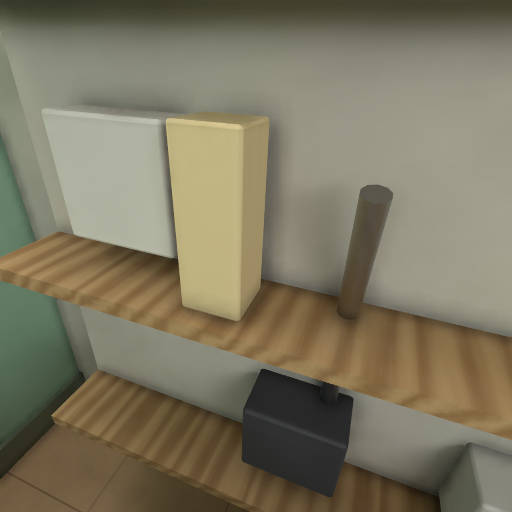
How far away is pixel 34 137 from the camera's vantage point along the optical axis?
0.63m

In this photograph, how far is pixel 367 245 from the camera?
385 mm

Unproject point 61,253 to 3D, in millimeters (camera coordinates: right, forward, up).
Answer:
(-390, 646, 5)

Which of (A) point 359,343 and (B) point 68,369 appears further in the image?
(B) point 68,369

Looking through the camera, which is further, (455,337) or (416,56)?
(455,337)

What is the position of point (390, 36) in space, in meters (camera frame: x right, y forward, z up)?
(0.155, 0.372, 0.254)

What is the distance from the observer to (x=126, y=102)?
52.7cm

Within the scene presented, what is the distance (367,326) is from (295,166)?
10.44 inches

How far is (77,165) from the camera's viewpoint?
51.9 centimetres

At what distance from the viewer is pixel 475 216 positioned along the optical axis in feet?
1.40

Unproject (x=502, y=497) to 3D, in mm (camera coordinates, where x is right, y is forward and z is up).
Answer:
(397, 519, -389)

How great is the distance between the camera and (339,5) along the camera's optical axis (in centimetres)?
37.6

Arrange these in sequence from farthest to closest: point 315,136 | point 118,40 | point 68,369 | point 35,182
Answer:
point 68,369
point 35,182
point 118,40
point 315,136

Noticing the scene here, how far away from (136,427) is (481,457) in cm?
73.9

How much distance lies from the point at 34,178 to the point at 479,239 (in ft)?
3.91

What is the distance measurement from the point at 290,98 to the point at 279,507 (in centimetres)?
76.9

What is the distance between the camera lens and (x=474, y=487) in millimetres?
542

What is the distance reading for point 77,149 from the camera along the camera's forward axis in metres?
0.51

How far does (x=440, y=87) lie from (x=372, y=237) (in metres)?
0.19

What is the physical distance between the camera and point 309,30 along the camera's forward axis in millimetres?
397

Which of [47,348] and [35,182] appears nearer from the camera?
[35,182]

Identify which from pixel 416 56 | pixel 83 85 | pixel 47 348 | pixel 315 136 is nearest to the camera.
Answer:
pixel 416 56

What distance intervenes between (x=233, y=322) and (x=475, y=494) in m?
0.50
